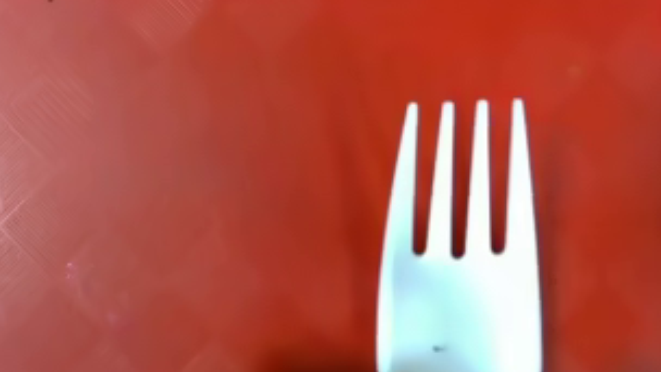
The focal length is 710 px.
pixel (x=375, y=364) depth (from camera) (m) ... 0.116
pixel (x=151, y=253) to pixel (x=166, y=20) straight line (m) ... 0.039
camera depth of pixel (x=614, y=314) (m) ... 0.114
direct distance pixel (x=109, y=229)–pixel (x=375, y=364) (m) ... 0.049
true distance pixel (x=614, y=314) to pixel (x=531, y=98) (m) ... 0.038
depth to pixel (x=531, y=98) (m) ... 0.116
